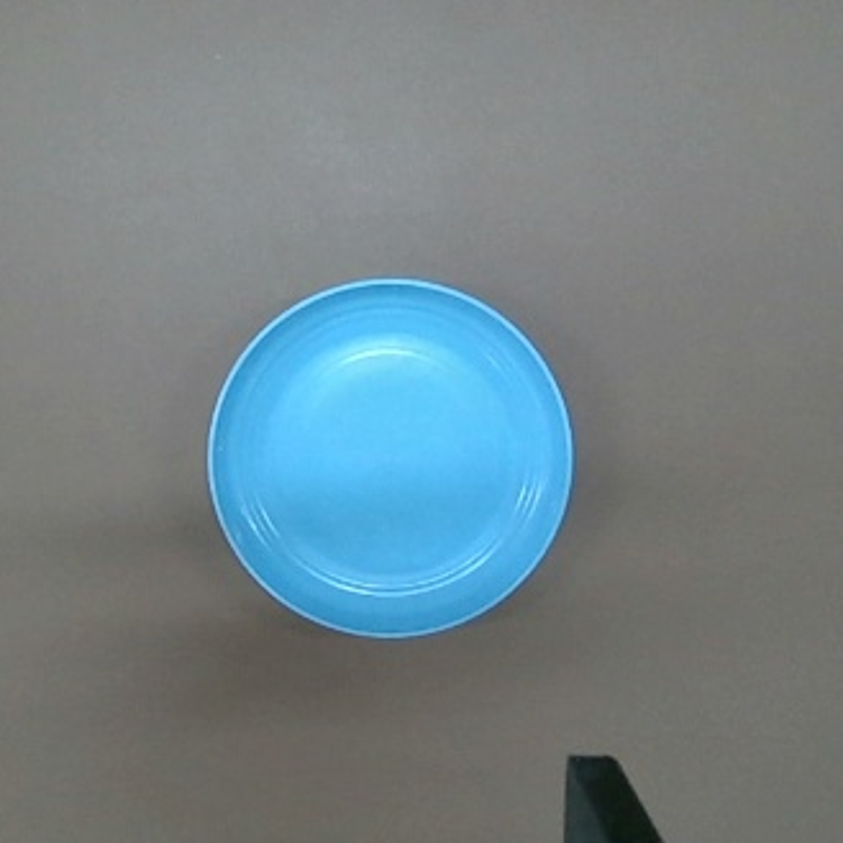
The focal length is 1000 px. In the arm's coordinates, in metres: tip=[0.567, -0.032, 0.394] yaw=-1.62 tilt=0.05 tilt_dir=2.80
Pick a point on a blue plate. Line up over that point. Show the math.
Blue plate: pixel (390, 424)
Going straight down, the gripper lands at: (330, 419)
Error right in the image ≈ 0.034 m
Error up in the image ≈ -0.004 m
Image right, in the arm's axes = (cos(yaw), sin(yaw)) = (cos(-1.62), sin(-1.62)) = (-0.049, -0.999)
Image up, in the arm's axes = (-sin(yaw), cos(yaw)) = (0.999, -0.049)
Move = error right × image right + error up × image up = 0.034 × (-0.049, -0.999) + (-0.004) × (0.999, -0.049) = (-0.006, -0.034) m
New position = tip + move = (0.567, -0.032) + (-0.006, -0.034) = (0.561, -0.066) m
Distance to move = √((-0.006)² + (-0.034)²) = 0.035 m
Lined up before the move (within 0.02 m)? 0.035 ≥ 0.02, so no
